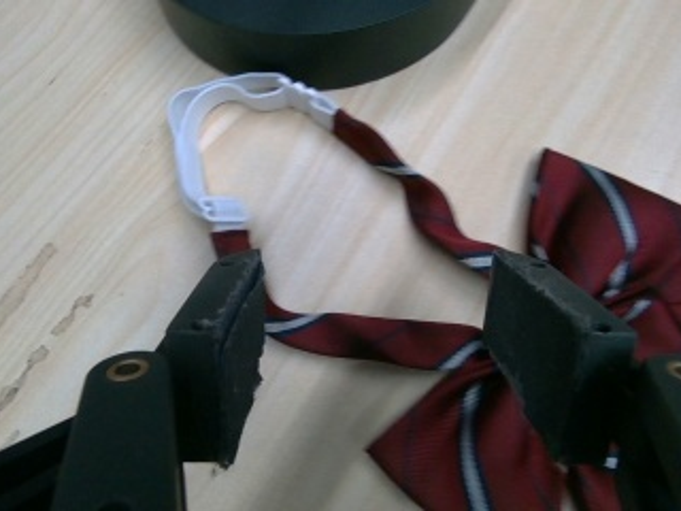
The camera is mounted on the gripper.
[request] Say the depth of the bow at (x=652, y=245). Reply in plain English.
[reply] From where the picture was taken, the bow at (x=652, y=245) is about 0.149 meters away.
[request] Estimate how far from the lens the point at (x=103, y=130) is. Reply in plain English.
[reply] The estimated depth of the point at (x=103, y=130) from the camera is 0.189 meters.
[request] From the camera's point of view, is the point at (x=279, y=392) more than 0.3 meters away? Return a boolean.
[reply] False
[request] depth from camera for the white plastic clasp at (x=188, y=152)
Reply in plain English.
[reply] The white plastic clasp at (x=188, y=152) sits 0.176 meters from the camera.
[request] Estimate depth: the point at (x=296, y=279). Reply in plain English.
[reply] Seen from the camera, the point at (x=296, y=279) lies at a depth of 0.164 meters.
